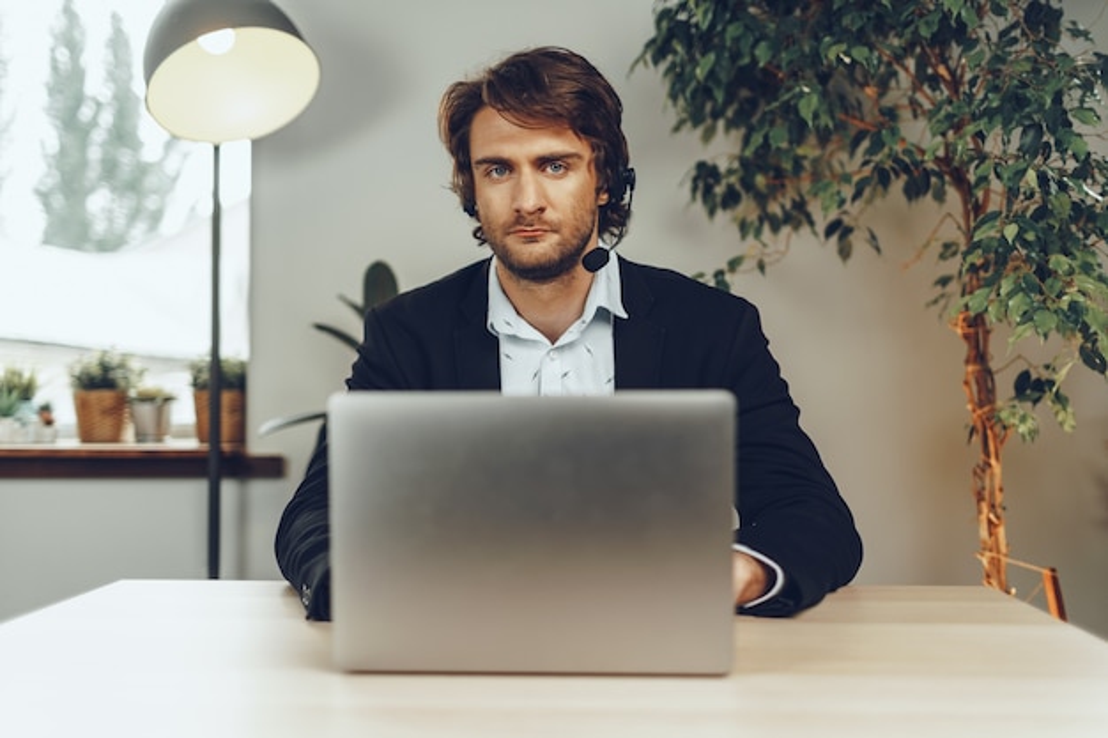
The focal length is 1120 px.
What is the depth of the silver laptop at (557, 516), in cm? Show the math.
Edges: (329, 531), (734, 531)
Actual span ≈ 31.4 cm
Span in pixels = 734 − 329 = 405 px
Distance = focal length × actual span ÷ span in pixels = 1120 × 31.4 ÷ 405 = 86.8 cm
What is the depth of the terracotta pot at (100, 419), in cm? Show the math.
Edges: (100, 389), (100, 443)
Actual span ≈ 14.5 cm
Span in pixels = 443 − 389 = 54 px
Distance = focal length × actual span ÷ span in pixels = 1120 × 14.5 ÷ 54 = 300.7 cm
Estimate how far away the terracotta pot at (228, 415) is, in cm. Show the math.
Edges: (226, 389), (226, 449)
Actual span ≈ 16.0 cm
Span in pixels = 449 − 389 = 60 px
Distance = focal length × actual span ÷ span in pixels = 1120 × 16.0 ÷ 60 = 298.7 cm
